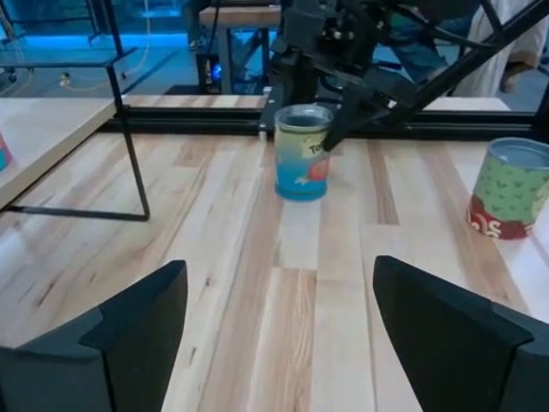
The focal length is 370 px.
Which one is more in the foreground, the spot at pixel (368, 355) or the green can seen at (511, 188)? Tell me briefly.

Looks like the spot at pixel (368, 355).

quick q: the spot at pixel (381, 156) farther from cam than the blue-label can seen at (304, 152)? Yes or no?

Yes

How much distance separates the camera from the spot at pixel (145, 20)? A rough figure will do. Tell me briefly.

Roughly 3.90 meters from the viewpoint.

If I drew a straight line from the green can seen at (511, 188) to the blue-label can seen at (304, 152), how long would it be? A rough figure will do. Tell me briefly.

My estimate is 0.21 meters.

